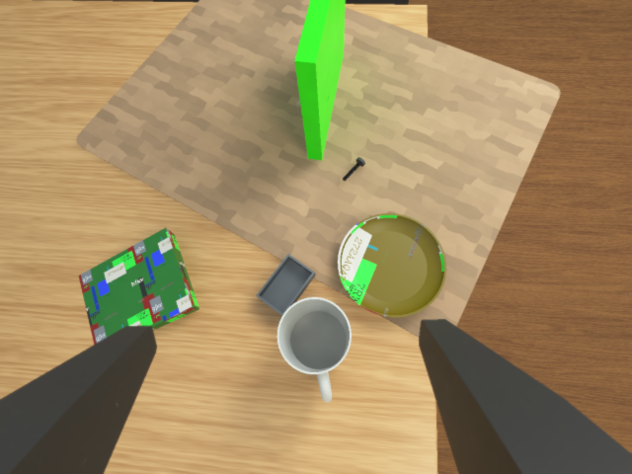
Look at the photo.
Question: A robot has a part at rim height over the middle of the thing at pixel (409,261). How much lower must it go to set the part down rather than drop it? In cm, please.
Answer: 1.3 centimetres

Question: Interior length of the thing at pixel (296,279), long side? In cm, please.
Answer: 6.2 centimetres

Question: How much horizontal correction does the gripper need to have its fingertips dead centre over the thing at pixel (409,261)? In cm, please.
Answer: 13.8 centimetres

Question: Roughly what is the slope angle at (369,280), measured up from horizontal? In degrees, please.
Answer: 0°

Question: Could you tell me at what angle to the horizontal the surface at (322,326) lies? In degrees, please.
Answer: 0°

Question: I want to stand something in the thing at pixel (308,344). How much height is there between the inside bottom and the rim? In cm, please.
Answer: 9.1 centimetres

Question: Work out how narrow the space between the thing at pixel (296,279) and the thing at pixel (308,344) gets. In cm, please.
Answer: 1.3 centimetres

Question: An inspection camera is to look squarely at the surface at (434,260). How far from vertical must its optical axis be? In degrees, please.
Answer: 32°

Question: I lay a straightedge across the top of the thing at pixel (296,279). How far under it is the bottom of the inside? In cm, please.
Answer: 1.5 centimetres

